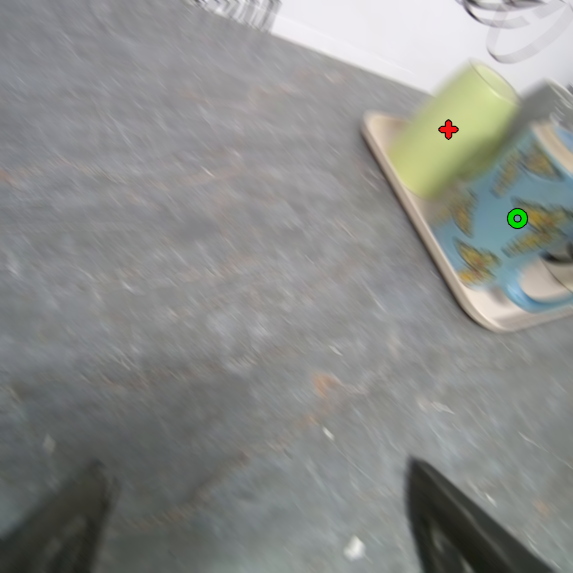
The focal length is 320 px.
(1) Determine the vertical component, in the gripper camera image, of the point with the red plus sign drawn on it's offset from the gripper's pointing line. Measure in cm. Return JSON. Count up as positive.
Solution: {"up_cm": 7.8}
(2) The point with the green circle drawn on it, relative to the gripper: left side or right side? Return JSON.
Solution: {"result": "right"}
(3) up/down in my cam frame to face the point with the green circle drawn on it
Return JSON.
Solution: {"result": "up"}
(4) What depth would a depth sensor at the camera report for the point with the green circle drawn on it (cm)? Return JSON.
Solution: {"result_cm": 26.4}
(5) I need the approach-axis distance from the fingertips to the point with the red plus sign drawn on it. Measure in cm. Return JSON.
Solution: {"result_cm": 28.0}
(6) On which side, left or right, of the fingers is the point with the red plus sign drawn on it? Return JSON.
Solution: {"result": "right"}
